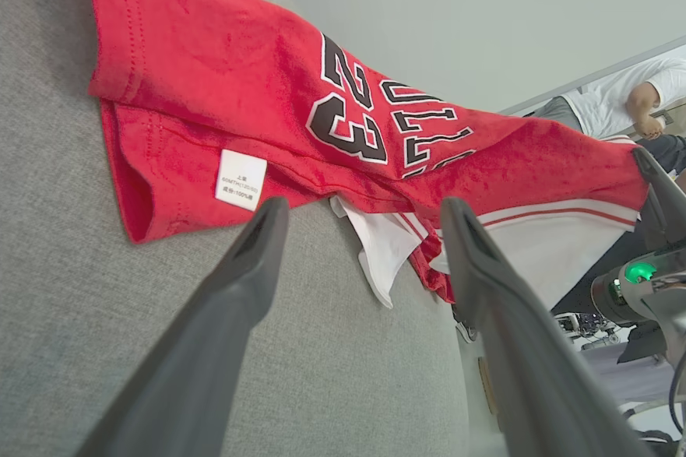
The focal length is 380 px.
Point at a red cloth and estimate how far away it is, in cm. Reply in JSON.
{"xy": [221, 77], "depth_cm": 19.1}
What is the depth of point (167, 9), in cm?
16.0
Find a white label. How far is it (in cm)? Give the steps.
Pixel: (242, 168)
Edges: (233, 204), (245, 155)
Span in pixels = sqrt((245 - 233)**2 + (204 - 155)**2) = 50 px
Physical span ~ 2.8 cm
Depth = focal length * physical span / span in pixels = 380 * 2.8 / 50 = 21.3 cm
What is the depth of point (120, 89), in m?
0.150
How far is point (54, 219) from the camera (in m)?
0.133
